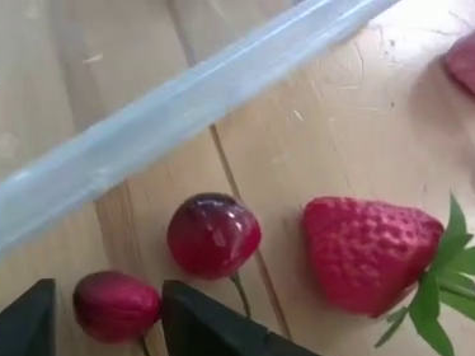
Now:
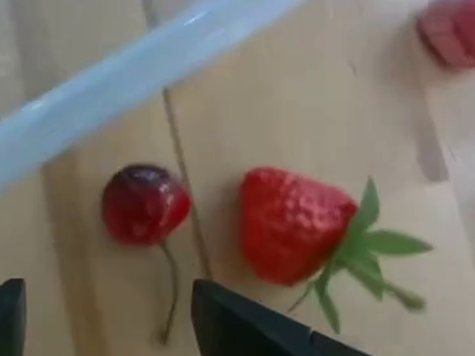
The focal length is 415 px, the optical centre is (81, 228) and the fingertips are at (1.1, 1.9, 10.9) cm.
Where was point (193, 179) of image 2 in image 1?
[255, 213]
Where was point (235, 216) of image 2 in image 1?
[299, 249]
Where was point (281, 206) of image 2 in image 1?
[361, 226]
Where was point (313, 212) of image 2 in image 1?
[399, 229]
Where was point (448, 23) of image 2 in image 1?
out of view
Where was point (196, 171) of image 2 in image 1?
[253, 207]
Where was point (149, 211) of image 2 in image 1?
[219, 240]
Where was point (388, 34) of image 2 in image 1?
[416, 78]
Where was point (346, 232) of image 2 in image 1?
[437, 248]
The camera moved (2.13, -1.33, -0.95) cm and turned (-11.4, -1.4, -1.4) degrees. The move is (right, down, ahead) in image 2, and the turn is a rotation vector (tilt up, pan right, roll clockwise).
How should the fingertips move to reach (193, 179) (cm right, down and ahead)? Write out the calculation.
In image 1: (255, 213)
Lens distortion: small
Corrected for the turn = (255, 213) rotated by (11.4, 1.4, 1.4) degrees = (273, 133)
Disparity in x = 273 - 193 = 80 px
Pixels from centre = 273 - 81 = 192 px
Depth = (focal length × move right - pixels from centre × move ahead) / disparity = (415 × 2.13 - 192 × (-0.95)) / 80 = (883.95 - (-182.4)) / 80 = 1066.35 / 80 = 13.3 cm
Right of the camera = (x - centre x) × depth / focal length = (193 - 81) × 13.3 / 415 = 3.6 cm
Down from the camera = (y - centre y) × depth / focal length = (179 - 228) × 13.3 / 415 = -1.6 cm
Offset = (right, down, depth) - fingertips = (3.6, -1.6, 13.3) - (1.1, 1.9, 10.9) = (2.5, -3.5, 2.4) cm
Between the fingers? no
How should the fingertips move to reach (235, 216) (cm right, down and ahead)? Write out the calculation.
In image 1: (299, 249)
Lens distortion: small
Corrected for the turn = (299, 249) rotated by (11.4, 1.4, 1.4) degrees = (315, 171)
Disparity in x = 315 - 235 = 80 px
Pixels from centre = 315 - 81 = 234 px
Depth = (focal length × move right - pixels from centre × move ahead) / disparity = (415 × 2.13 - 234 × (-0.95)) / 80 = (883.95 - (-222.3)) / 80 = 1106.25 / 80 = 13.8 cm
Right of the camera = (x - centre x) × depth / focal length = (235 - 81) × 13.8 / 415 = 5.1 cm
Down from the camera = (y - centre y) × depth / focal length = (216 - 228) × 13.8 / 415 = -0.4 cm
Offset = (right, down, depth) - fingertips = (5.1, -0.4, 13.8) - (1.1, 1.9, 10.9) = (4.0, -2.3, 2.9) cm
Between the fingers? no
